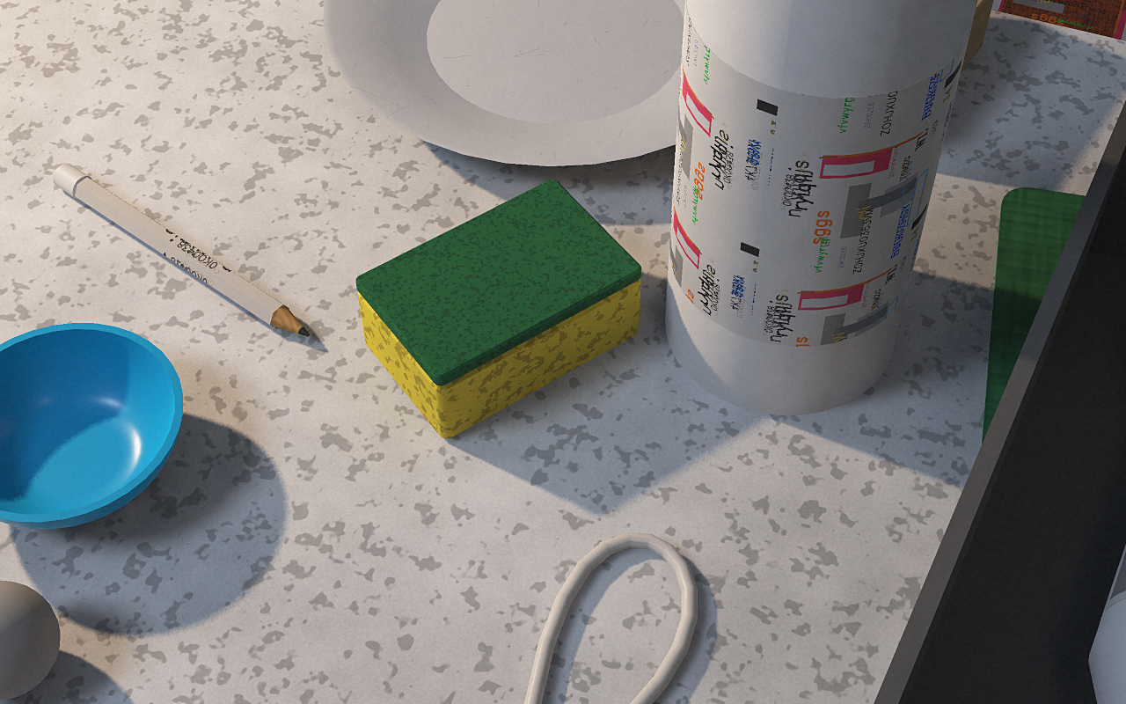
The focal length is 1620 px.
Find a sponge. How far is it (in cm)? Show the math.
Position in the image: (500, 306)
Edges: (385, 367), (614, 240)
Size in the image = sqrt((614 - 385)**2 + (367 - 240)**2) = 262 px
Real size ~ 9.6 cm
Depth = focal length * real size / size in the image = 1620 * 9.6 / 262 = 59.4 cm
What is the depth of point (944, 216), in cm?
65.7
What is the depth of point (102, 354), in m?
0.591
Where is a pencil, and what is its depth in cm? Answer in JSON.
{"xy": [177, 249], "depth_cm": 63.5}
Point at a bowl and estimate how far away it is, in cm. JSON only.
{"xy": [82, 422], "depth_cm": 59.0}
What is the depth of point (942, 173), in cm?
67.3
